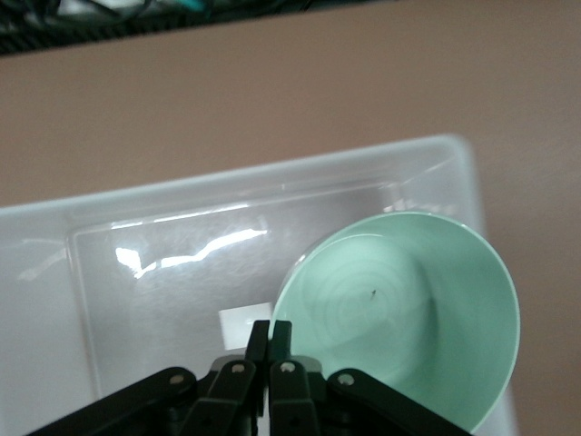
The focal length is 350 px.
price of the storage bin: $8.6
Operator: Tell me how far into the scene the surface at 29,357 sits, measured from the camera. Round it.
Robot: Roughly 30 centimeters
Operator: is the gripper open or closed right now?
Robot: it looks closed
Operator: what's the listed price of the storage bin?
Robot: the storage bin is listed at $8.6.
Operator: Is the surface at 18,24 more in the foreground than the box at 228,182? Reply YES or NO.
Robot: NO
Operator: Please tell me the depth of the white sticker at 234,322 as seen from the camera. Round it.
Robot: Roughly 31 centimeters
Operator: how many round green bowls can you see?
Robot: there is one round green bowl.
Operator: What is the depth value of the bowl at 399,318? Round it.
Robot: Roughly 21 centimeters
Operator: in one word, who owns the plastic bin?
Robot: can't tell from a photo
